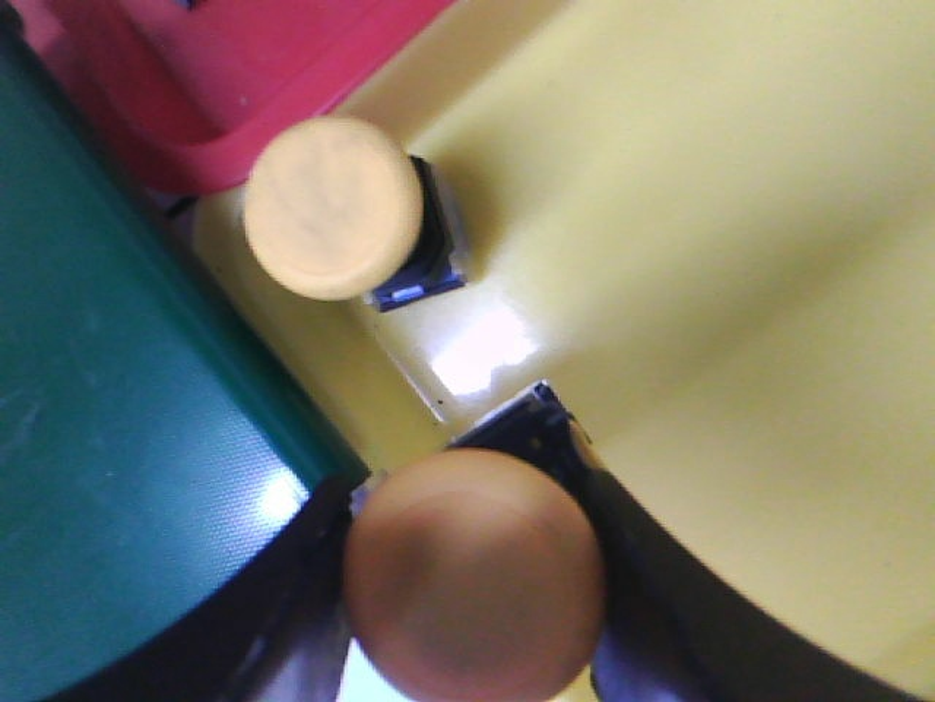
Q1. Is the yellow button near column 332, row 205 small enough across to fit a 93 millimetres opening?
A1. Yes.

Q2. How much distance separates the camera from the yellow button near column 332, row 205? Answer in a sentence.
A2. Relative to the camera, the yellow button near column 332, row 205 sits at a depth of 150 millimetres.

